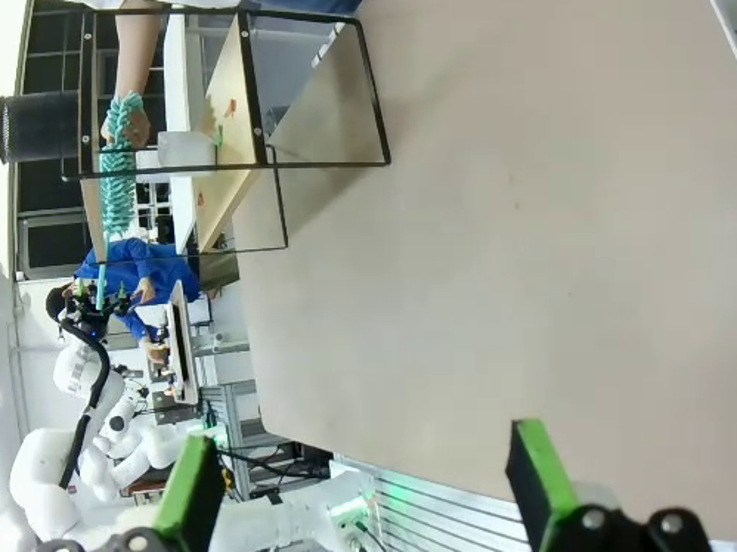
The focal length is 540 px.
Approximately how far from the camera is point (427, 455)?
0.594 metres

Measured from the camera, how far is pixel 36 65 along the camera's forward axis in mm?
4713

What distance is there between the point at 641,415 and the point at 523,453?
0.266m

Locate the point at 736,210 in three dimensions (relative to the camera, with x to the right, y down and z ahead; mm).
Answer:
(218, -40, 259)

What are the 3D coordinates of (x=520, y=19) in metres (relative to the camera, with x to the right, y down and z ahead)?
(0.129, -0.214, 0.396)

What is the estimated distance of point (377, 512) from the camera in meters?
1.025

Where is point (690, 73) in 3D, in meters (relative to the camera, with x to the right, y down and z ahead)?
(0.203, -0.127, 0.272)

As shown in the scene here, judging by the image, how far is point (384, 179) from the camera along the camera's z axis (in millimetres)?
629

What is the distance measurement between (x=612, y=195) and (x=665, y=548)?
309 mm

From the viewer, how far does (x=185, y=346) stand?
7.850 feet

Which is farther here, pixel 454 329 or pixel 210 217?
pixel 210 217

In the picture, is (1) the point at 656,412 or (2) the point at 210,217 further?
(2) the point at 210,217

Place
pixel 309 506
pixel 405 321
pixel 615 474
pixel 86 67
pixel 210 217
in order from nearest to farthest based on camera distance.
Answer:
pixel 615 474
pixel 86 67
pixel 405 321
pixel 210 217
pixel 309 506

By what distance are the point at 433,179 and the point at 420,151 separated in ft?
0.127

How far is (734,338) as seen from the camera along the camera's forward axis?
26.6 centimetres

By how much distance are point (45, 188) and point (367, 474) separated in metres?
5.315

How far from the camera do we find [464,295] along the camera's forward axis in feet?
1.673

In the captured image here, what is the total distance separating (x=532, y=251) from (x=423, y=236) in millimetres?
163

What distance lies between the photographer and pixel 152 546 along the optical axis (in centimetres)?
8.6

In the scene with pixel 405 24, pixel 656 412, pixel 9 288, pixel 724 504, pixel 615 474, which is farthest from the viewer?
pixel 9 288

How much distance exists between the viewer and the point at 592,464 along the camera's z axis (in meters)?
0.375

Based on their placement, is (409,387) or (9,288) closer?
(409,387)

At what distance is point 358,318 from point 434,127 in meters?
0.303
